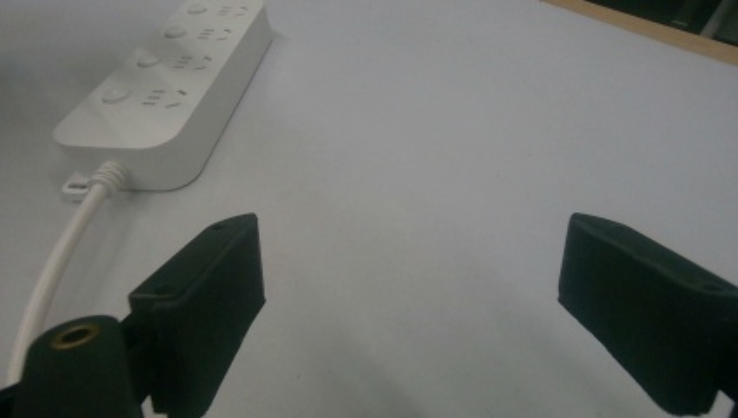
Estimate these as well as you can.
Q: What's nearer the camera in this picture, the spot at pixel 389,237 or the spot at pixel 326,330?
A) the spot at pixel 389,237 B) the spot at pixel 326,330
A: B
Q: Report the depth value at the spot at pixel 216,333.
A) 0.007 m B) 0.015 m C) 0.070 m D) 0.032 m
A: C
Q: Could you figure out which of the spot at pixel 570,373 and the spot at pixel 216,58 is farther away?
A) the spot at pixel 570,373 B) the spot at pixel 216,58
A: B
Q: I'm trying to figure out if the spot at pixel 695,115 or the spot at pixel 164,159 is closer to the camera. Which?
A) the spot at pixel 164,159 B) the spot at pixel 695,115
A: A
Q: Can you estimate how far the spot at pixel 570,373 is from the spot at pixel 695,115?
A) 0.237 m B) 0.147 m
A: A
